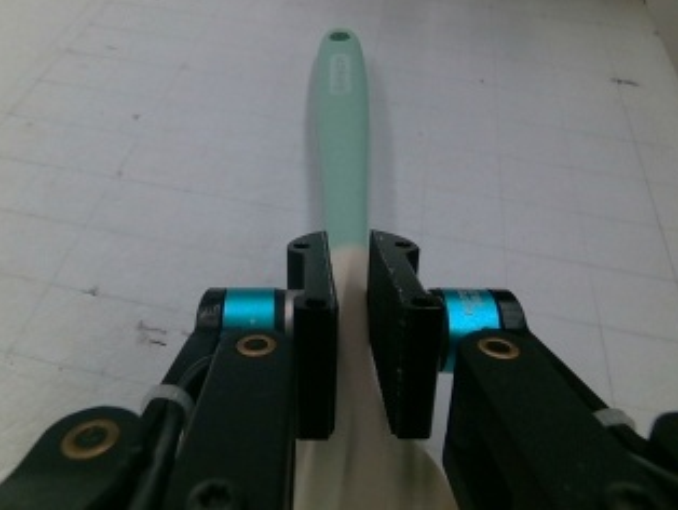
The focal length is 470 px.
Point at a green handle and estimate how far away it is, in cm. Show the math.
Position in the image: (342, 89)
Opposite edges: (318, 140), (368, 140)
Apparent size = 368 - 318 = 50 px
Real size ≈ 1.6 cm
Depth = focal length · real size / apparent size = 470 · 1.6 / 50 = 15.0 cm
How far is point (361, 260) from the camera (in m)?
0.111
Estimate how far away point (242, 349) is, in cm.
6.9
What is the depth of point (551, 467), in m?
0.049
